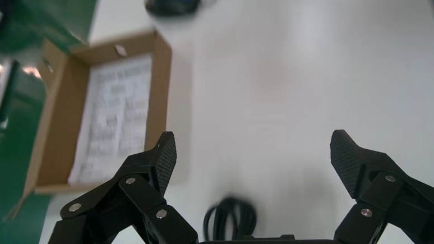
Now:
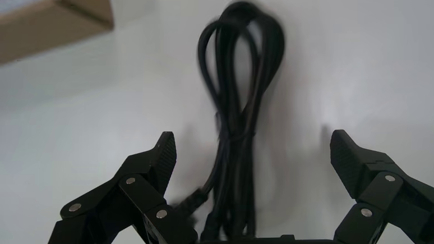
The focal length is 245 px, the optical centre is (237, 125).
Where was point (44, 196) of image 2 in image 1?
out of view
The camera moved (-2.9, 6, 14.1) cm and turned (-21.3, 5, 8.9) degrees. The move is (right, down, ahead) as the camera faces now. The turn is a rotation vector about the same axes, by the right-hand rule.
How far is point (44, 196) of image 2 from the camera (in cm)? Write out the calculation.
In image 1: out of view, so can't triangulate
Estimated depth ≈ 55.9 cm
